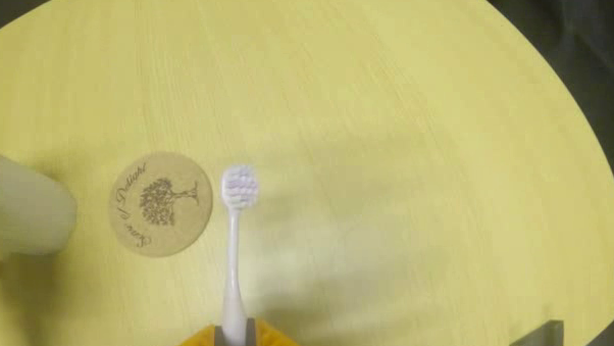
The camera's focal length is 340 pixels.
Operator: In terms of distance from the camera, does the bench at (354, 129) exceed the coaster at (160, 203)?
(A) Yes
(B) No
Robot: A
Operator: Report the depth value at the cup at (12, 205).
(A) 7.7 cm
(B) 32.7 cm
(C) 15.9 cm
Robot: C
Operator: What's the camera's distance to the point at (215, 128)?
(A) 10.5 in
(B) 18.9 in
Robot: A
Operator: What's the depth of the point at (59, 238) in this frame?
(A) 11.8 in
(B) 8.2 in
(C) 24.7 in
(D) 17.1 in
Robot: B
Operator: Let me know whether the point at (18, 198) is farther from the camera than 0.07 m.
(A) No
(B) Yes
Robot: B
